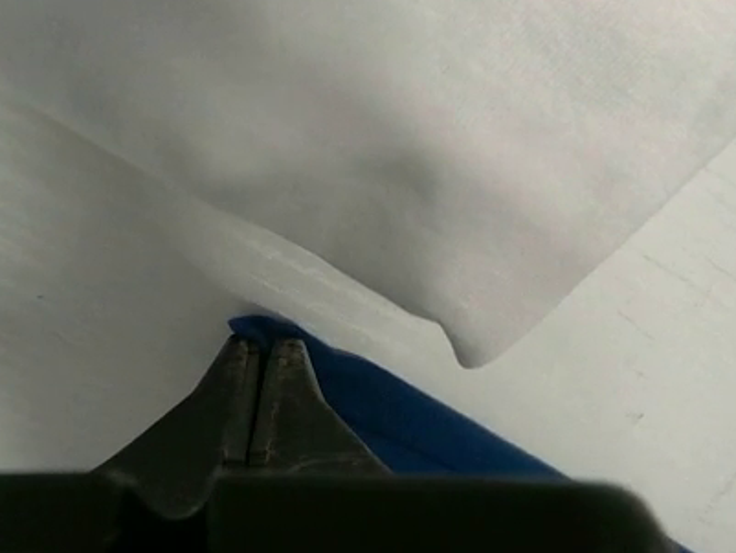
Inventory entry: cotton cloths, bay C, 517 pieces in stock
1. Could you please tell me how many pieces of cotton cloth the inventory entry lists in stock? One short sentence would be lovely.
The entry lists 517 pieces in stock.
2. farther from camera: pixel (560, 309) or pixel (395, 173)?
Pixel (560, 309).
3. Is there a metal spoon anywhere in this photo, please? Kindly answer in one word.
No
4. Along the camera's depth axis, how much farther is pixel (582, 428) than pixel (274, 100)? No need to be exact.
7 cm.
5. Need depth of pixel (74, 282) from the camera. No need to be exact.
14 cm.
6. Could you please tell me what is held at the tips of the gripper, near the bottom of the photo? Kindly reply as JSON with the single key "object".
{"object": "blue fabric"}
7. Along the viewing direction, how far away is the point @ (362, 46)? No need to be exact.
9 cm.
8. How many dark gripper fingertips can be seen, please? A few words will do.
Two gripper fingertips
